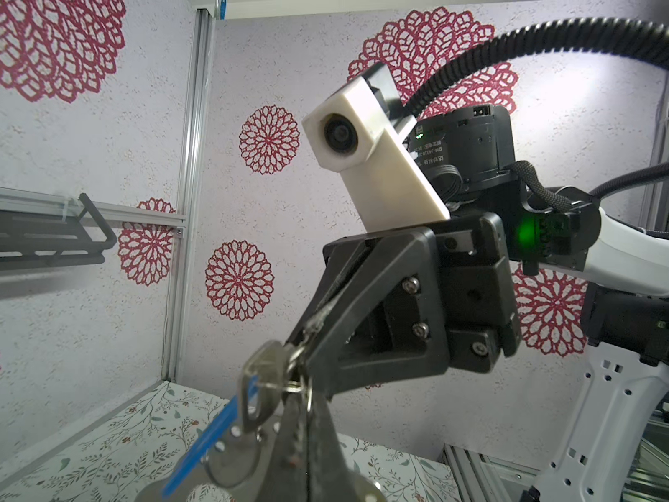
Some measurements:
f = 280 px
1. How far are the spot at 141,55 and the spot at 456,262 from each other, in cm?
75.8 centimetres
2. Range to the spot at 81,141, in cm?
46.7 centimetres
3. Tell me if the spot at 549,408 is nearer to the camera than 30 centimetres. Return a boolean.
False
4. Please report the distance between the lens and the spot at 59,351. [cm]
47.6 centimetres
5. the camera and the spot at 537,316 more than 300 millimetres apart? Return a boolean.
True
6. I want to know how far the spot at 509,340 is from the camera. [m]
0.142 metres
